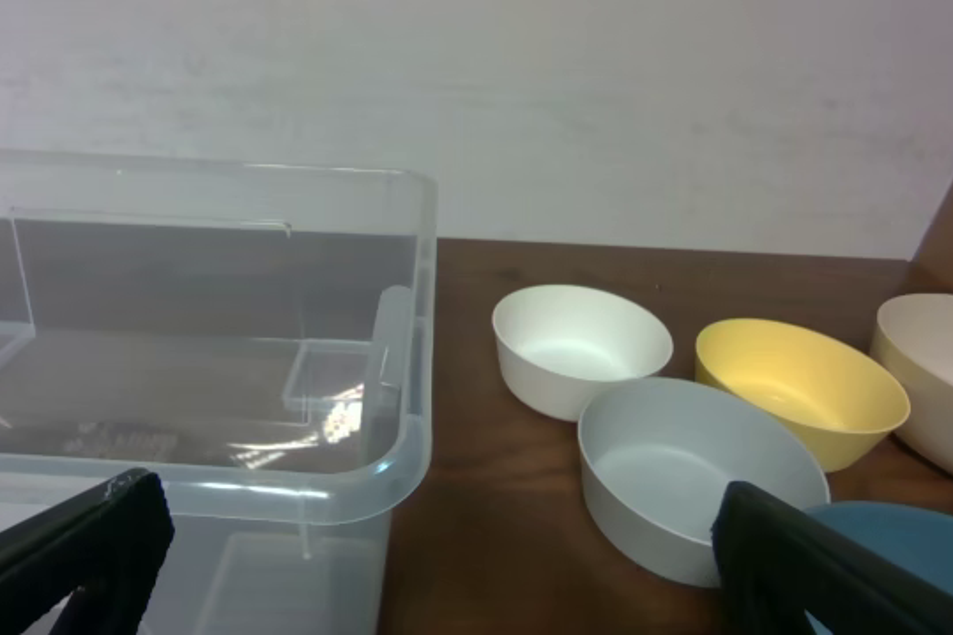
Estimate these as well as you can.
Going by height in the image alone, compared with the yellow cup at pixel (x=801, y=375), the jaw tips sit lower.
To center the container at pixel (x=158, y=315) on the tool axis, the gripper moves 0.196 m to the left and 0.097 m down.
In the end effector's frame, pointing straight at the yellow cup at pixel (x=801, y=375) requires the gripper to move down.
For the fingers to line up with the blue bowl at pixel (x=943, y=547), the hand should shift 0.204 m to the right.
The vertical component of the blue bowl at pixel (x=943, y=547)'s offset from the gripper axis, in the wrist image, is 0.109 m down.
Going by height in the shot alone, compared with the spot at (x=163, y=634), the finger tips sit higher.
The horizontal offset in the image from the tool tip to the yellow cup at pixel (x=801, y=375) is 0.250 m to the right.
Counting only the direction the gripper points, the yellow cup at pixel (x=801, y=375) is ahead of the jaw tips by 0.267 m.
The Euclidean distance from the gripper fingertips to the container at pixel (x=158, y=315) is 0.365 m.
